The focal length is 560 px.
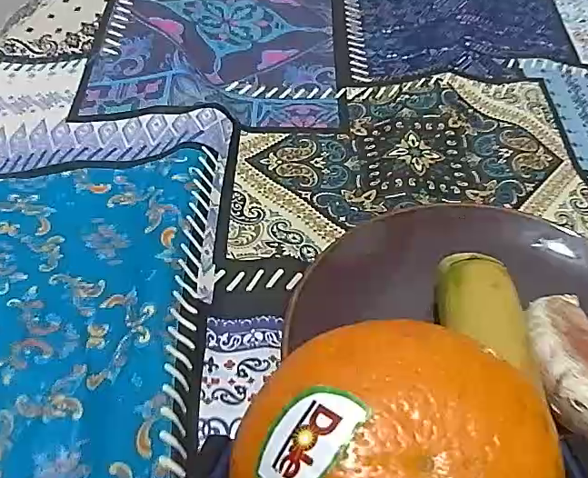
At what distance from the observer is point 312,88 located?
414 mm

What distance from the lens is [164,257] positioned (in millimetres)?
265

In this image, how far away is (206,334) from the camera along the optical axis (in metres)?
0.252

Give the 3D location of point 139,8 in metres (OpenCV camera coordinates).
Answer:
(-0.134, -0.191, 0.426)

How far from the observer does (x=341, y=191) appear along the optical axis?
0.341m

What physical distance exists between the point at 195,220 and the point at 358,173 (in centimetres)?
11.4

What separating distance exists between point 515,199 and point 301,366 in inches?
10.24

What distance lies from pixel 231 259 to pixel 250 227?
28 millimetres

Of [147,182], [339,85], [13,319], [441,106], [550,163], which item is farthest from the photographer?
[339,85]

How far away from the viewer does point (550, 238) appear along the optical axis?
0.280 meters

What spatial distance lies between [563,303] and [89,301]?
9.14 inches

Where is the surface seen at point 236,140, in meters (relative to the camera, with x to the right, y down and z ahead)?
(-0.039, -0.065, 0.364)

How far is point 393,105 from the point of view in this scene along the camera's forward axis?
389 millimetres

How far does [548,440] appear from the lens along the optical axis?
0.297ft

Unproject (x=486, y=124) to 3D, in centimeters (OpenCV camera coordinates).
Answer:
(13.4, -8.4, 37.7)

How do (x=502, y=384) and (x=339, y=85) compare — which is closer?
(x=502, y=384)

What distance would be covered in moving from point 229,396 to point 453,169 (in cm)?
20.8

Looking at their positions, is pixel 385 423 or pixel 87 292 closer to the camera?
pixel 385 423

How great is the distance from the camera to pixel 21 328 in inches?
9.68

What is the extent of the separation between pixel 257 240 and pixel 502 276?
5.22 inches

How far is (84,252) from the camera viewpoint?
29.0cm

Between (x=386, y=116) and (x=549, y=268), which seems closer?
(x=549, y=268)

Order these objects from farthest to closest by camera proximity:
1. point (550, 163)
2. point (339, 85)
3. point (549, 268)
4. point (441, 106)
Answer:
point (339, 85)
point (441, 106)
point (550, 163)
point (549, 268)
